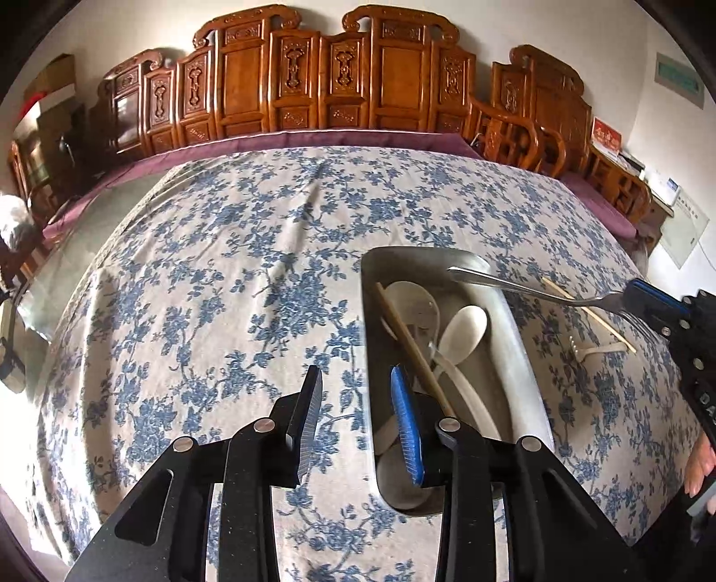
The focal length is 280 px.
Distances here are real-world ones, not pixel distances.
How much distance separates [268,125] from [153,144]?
65.6 centimetres

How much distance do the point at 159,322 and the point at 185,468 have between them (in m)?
0.247

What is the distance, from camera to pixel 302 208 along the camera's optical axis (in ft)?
1.201

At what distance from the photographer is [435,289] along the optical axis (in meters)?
0.268

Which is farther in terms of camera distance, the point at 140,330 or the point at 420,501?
the point at 140,330

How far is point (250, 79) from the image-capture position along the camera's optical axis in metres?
0.841

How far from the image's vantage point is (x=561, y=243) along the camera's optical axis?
0.372 metres

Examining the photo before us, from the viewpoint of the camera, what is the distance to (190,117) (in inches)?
35.36

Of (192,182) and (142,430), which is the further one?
(192,182)

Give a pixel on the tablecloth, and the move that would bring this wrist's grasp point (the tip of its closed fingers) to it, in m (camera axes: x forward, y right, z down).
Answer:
(215, 287), offset (0.143, -0.156, -0.054)

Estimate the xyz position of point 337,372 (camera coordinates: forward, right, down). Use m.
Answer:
(0.221, -0.017, 0.056)

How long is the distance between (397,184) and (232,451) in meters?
0.458

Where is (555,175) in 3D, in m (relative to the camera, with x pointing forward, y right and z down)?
(0.661, 0.652, -0.428)

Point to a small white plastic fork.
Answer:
(597,352)

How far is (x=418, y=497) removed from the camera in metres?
0.152

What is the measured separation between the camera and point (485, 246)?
341 mm

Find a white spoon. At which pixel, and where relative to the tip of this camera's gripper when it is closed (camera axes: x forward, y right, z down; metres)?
[462, 334], offset (0.100, 0.093, -0.009)

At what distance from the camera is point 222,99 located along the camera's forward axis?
878 millimetres

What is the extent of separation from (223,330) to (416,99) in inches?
48.29

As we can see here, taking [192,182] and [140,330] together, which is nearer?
[140,330]

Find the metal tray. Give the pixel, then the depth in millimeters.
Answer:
(527, 385), 166 millimeters
